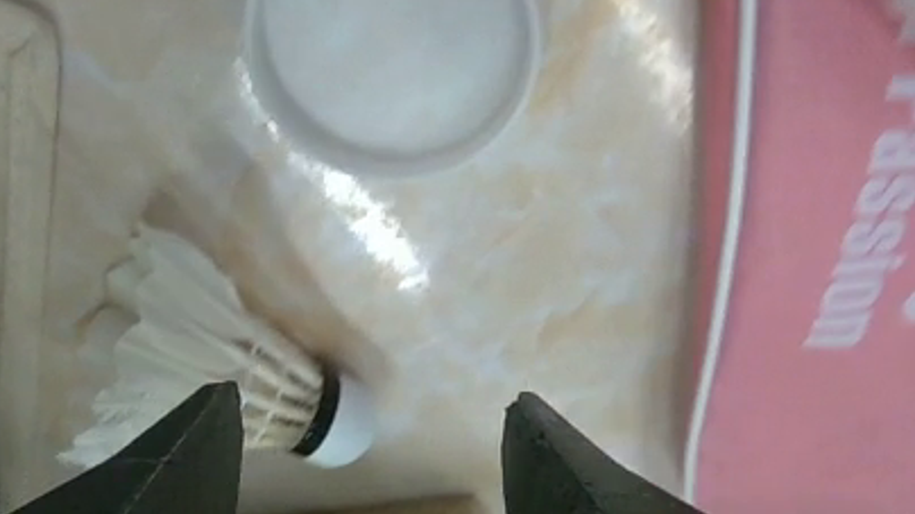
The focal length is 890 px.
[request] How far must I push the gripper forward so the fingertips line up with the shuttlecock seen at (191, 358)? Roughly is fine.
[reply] 5 cm
